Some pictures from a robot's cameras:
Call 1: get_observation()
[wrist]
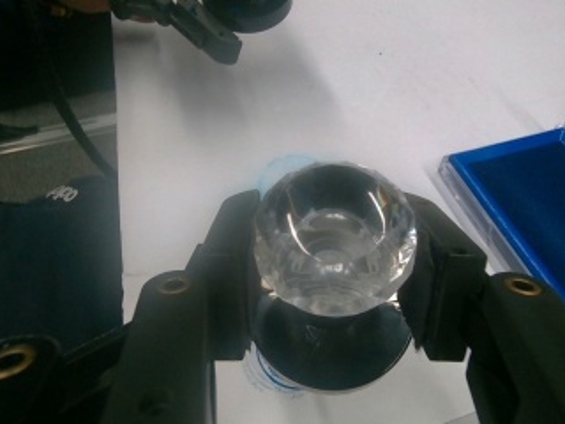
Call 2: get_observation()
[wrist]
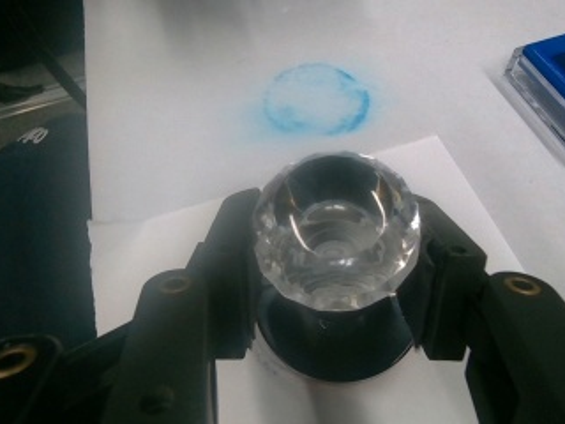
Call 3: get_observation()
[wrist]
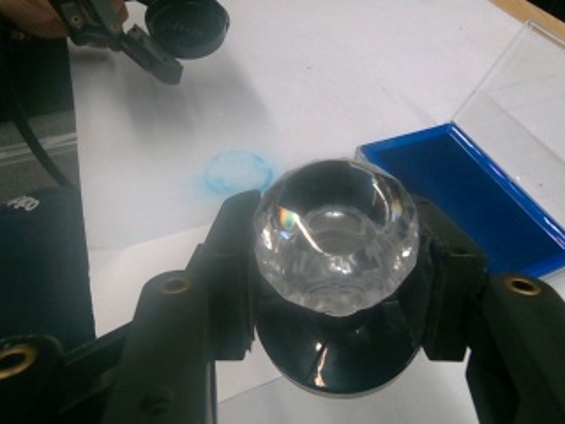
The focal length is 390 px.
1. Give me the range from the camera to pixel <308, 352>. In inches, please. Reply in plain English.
That's 3.4 in.
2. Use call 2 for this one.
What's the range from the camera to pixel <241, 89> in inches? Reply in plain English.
Depth: 7.3 in.
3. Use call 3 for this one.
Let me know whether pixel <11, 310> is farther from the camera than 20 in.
No.
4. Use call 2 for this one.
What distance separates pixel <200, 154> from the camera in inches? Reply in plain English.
The camera is 6.6 in from pixel <200, 154>.
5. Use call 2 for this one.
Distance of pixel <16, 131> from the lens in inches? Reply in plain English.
Its depth is about 43.2 in.
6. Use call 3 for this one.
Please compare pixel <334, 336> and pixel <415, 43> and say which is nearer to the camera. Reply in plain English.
Pixel <334, 336> is closer to the camera.
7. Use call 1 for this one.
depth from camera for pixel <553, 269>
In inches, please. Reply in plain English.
I'd estimate 7.1 in.
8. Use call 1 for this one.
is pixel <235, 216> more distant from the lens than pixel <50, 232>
No.
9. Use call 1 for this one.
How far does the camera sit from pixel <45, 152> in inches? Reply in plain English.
Pixel <45, 152> sits about 45.7 in away.
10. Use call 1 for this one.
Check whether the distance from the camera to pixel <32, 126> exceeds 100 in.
No.
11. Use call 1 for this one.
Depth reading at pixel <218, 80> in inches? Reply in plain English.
The depth is 11.6 in.
